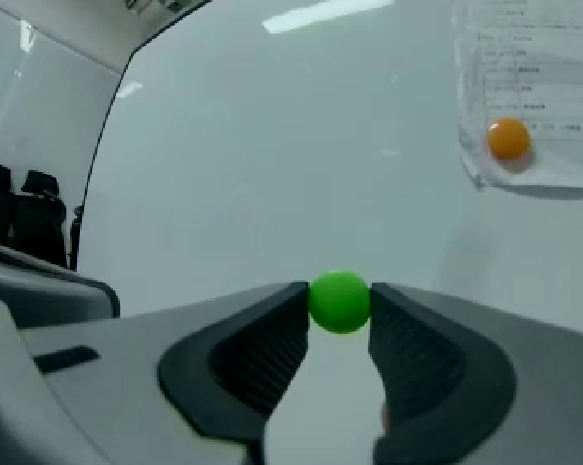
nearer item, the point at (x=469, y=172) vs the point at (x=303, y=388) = point at (x=469, y=172)
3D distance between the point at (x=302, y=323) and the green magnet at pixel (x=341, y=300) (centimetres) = 2.1
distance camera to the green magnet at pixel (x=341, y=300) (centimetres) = 11.6
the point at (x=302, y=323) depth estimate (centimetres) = 11.7
